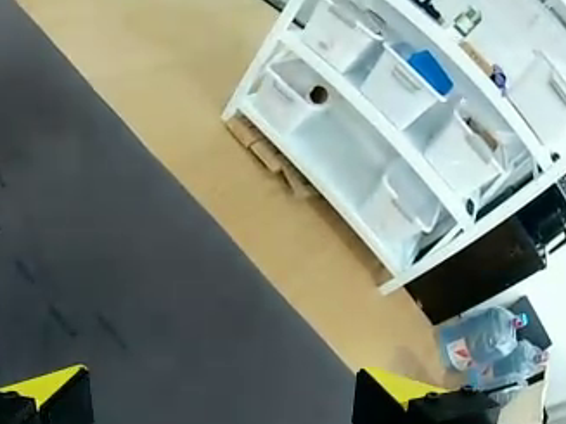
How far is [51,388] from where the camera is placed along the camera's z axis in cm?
7.8

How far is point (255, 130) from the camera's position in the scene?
1.700 metres

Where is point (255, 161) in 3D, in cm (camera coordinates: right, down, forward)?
(-12.3, -22.8, 164.9)

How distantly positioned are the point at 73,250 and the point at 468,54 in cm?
128.1

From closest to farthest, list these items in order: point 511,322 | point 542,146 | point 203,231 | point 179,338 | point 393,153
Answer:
point 179,338
point 203,231
point 542,146
point 511,322
point 393,153

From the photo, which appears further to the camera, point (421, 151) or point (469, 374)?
point (469, 374)

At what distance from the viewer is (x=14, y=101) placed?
1.240 feet

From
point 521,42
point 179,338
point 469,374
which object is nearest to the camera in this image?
point 179,338

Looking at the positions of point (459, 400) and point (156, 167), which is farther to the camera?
point (156, 167)

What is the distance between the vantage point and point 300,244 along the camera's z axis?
1.510 meters

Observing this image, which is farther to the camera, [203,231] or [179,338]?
[203,231]

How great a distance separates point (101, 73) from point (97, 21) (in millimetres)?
543

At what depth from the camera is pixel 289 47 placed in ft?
4.506

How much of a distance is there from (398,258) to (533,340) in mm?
973

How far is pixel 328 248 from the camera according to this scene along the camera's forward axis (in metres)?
1.582

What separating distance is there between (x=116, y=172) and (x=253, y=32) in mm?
2403

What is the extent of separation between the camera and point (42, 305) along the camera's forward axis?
0.279m

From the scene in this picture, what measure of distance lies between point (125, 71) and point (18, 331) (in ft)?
5.375

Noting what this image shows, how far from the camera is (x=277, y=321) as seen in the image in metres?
0.410

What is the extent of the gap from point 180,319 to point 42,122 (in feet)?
1.011

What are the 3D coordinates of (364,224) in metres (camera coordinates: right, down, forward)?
(0.355, 0.049, 1.573)

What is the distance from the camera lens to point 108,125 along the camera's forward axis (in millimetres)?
437

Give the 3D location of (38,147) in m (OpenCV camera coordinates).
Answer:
(-0.288, -0.084, 0.364)
